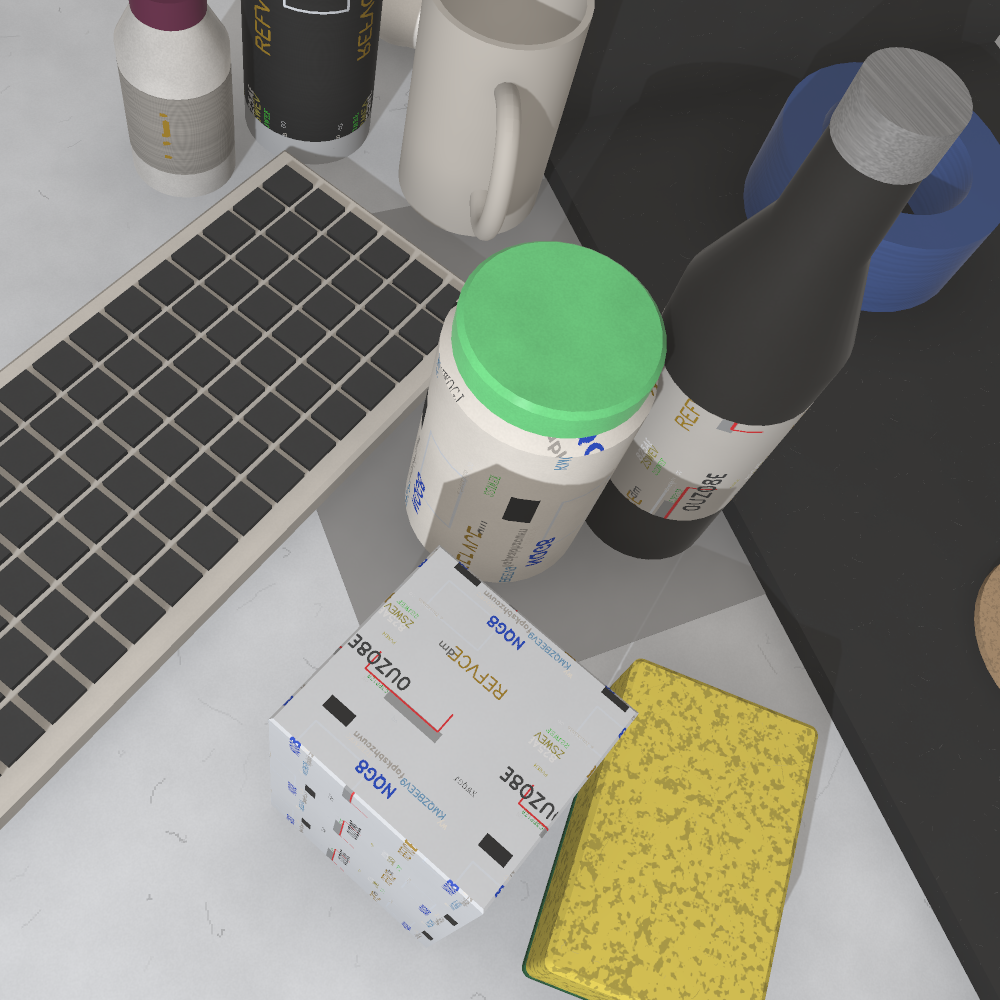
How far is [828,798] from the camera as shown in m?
0.43

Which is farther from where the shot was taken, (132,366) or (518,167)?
(518,167)

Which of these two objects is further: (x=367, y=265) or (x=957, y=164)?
(x=957, y=164)

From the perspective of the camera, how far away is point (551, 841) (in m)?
0.40

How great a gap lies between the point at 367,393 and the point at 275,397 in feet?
0.12

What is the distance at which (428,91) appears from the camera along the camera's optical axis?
1.508 feet

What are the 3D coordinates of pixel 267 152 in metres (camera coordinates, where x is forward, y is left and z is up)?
(0.521, 0.112, 0.167)

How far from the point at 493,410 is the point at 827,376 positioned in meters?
0.11

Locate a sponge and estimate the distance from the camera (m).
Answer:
(676, 849), 0.370 m

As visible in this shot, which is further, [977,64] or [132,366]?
[977,64]

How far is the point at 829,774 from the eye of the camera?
435 millimetres

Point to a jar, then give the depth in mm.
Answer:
(531, 405), 327 mm

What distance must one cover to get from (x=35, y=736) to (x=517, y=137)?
28.5 centimetres

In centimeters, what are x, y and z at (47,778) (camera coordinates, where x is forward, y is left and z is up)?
(37.6, 15.7, -9.6)

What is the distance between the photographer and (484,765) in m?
0.29

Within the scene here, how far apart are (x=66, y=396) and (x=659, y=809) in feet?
0.91

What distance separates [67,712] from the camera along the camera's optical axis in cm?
37.8

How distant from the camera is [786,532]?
466mm

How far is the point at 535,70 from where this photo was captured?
43.4 centimetres
